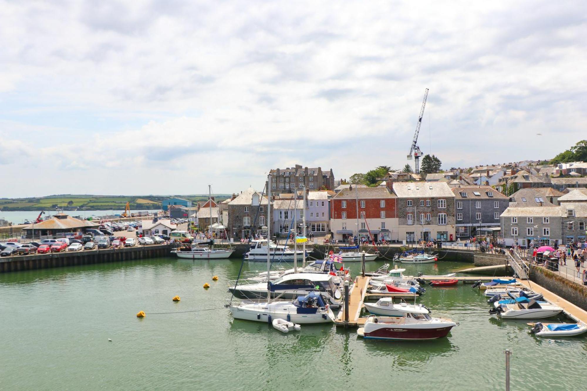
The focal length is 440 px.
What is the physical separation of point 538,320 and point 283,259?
35020 millimetres

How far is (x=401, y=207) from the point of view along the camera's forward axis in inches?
2702

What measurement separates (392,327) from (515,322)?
988 centimetres

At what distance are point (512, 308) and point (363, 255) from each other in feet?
54.5

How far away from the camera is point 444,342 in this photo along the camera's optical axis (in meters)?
26.8

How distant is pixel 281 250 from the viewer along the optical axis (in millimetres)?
63500

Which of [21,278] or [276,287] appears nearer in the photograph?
[276,287]

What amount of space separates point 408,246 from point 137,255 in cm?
3962

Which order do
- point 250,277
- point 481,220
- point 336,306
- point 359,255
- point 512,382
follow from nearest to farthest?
1. point 512,382
2. point 336,306
3. point 250,277
4. point 359,255
5. point 481,220

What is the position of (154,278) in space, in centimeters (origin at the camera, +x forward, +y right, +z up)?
(4962, -1566, -935)

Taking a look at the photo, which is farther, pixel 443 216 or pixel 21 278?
pixel 443 216

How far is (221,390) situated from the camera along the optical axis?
70.0ft

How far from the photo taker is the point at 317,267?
46469 mm

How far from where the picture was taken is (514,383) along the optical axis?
21.4 metres

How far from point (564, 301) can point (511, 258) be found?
15.8m

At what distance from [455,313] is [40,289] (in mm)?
38823

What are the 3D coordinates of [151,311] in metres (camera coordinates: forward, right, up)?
(34.66, -11.24, -9.19)

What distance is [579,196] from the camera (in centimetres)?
6394

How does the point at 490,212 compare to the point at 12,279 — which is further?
the point at 490,212

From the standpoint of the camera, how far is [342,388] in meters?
21.4

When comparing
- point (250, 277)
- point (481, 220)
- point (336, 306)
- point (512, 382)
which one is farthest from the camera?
point (481, 220)

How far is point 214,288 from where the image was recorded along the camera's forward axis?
4331 centimetres

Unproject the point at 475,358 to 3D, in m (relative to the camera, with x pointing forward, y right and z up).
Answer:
(24.30, 10.04, -9.04)
